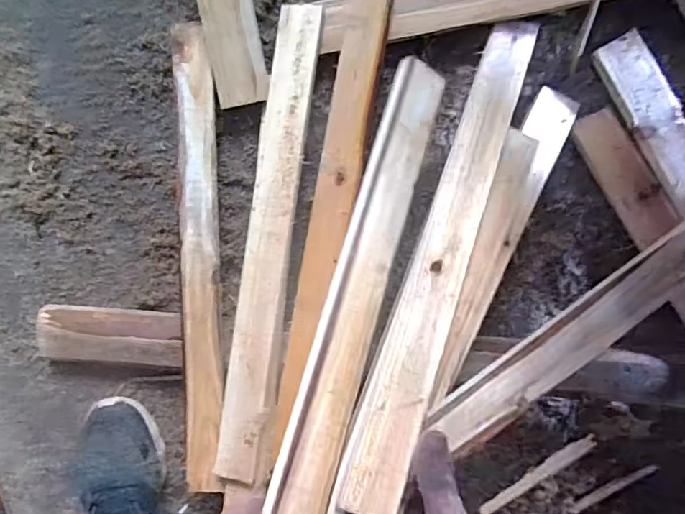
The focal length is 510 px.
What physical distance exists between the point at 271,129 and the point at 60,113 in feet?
0.776

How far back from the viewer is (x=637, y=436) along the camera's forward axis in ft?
2.092

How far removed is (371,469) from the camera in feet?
1.291

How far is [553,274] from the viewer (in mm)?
600

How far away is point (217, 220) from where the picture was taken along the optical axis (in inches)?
20.77

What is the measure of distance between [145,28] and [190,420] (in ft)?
1.366

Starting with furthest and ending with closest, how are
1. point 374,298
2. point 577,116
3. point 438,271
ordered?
point 577,116, point 438,271, point 374,298

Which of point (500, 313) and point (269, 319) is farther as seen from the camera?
point (500, 313)

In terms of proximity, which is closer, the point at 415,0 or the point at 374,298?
the point at 374,298

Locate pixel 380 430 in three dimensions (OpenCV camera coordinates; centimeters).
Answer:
(2.7, 13.2, 40.3)

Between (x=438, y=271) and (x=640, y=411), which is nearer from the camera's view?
(x=438, y=271)

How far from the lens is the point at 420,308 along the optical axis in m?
0.435

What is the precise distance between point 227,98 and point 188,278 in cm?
19.1

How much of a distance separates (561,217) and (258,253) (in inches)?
12.99

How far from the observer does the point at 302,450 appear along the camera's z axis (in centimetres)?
35.3

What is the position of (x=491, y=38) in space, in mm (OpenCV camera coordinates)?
(142, -214, 520)

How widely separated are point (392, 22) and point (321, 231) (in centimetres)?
21.7

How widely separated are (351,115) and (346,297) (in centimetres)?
20.8

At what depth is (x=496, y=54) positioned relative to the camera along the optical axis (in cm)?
51.4

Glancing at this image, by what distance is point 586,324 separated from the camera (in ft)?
1.551

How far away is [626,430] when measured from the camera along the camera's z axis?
634mm

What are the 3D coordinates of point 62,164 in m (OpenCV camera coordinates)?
(-0.311, -0.103, 0.529)

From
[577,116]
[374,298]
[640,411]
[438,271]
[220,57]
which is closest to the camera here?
[374,298]
